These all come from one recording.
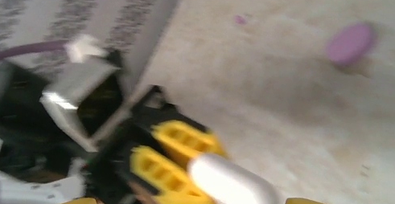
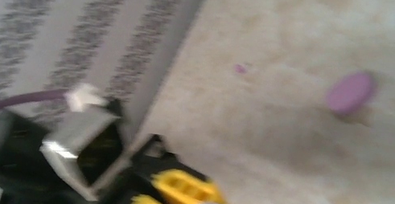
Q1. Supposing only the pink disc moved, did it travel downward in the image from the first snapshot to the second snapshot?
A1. yes

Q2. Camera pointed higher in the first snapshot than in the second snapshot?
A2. no

